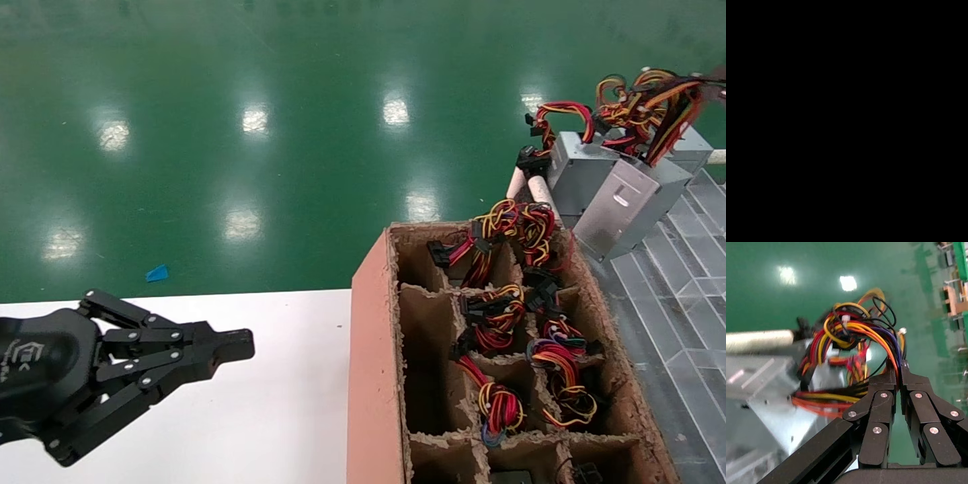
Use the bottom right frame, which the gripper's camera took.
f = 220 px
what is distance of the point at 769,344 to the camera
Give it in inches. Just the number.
15.8
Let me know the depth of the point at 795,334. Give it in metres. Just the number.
0.449
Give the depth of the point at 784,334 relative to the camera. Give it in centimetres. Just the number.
42.9
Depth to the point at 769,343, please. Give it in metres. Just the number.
0.403
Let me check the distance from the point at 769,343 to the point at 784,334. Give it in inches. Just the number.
1.5
